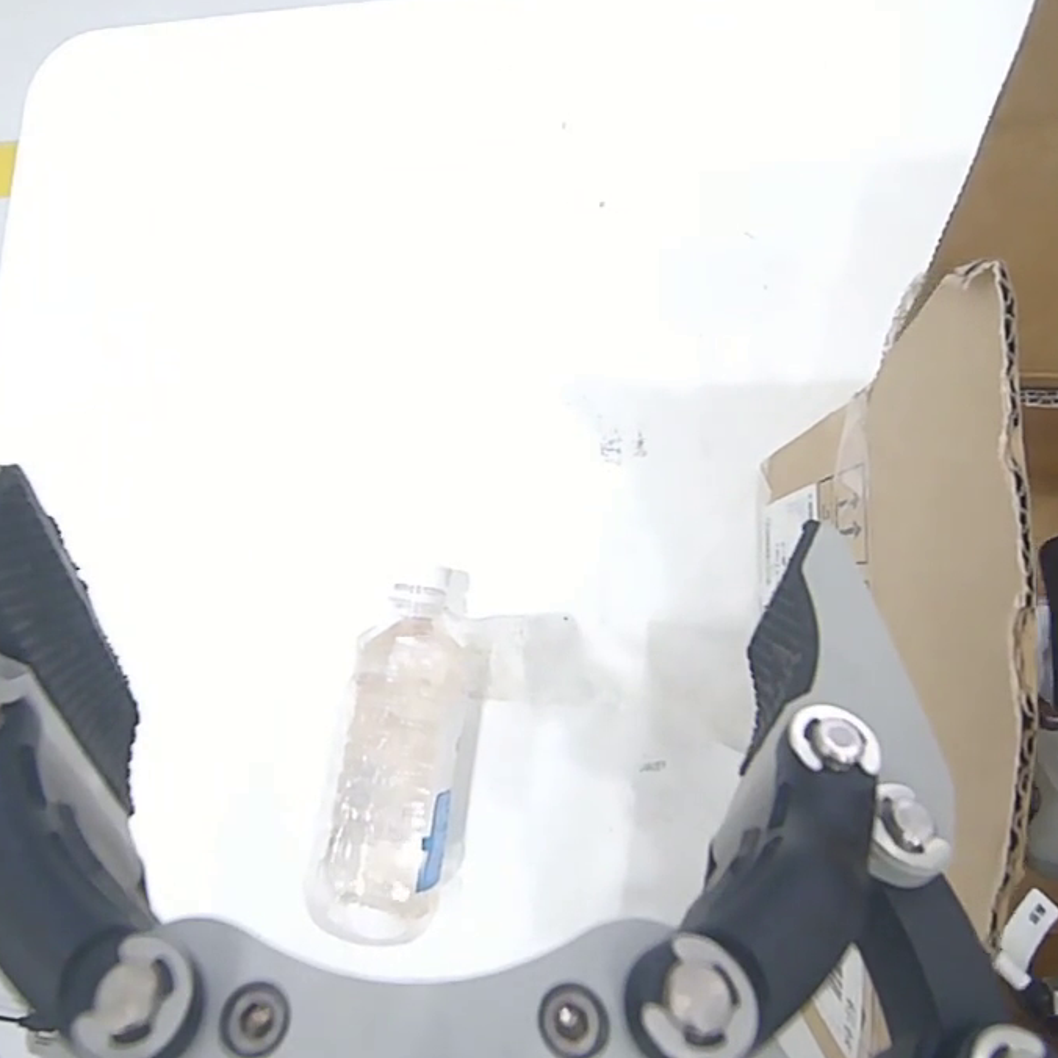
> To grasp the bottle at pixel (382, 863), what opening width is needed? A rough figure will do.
About 7cm
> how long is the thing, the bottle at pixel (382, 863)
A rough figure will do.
About 21cm
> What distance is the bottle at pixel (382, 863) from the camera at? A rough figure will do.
About 38cm
